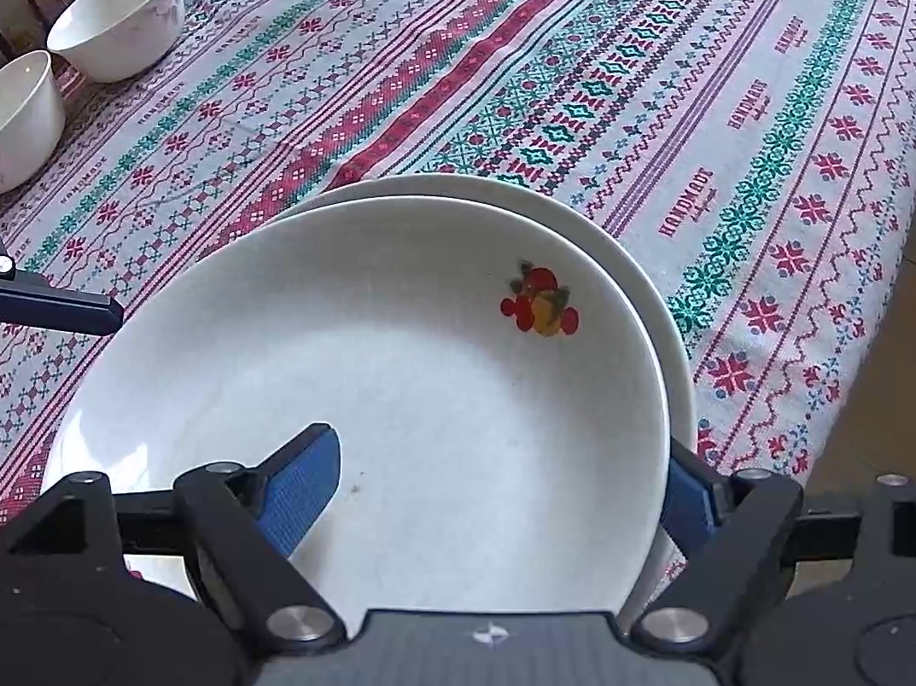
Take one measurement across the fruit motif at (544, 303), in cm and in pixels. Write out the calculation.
True span ≈ 1.5 cm
Edges: (533, 329), (556, 277)
Span in the image = sqrt((556 - 533)^2 + (329 - 277)^2) = 57 px
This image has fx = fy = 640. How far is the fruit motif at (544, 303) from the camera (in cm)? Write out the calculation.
Distance = focal length * true span / span in the image = 640 * 1.5 / 57 = 16.8 cm
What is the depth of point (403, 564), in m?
0.147
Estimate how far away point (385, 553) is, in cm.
14.9
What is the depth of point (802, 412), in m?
0.196
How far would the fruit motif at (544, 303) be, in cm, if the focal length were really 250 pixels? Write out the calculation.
Distance = focal length * true span / span in the image = 250 * 1.5 / 57 = 6.6 cm
